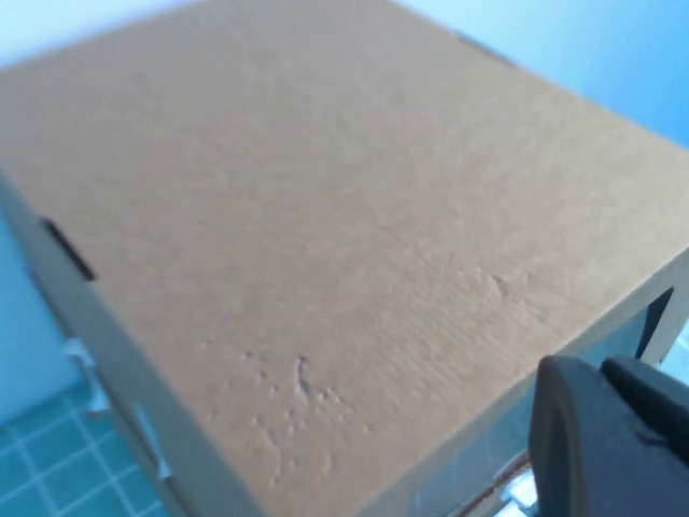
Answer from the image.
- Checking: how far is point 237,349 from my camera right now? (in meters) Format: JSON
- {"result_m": 0.271}
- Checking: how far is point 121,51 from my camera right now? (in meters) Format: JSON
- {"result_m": 0.427}
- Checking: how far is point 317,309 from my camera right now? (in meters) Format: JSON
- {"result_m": 0.285}
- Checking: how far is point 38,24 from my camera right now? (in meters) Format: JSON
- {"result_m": 0.412}
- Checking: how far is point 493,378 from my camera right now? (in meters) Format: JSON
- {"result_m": 0.263}
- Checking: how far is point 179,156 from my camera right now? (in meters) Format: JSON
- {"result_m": 0.355}
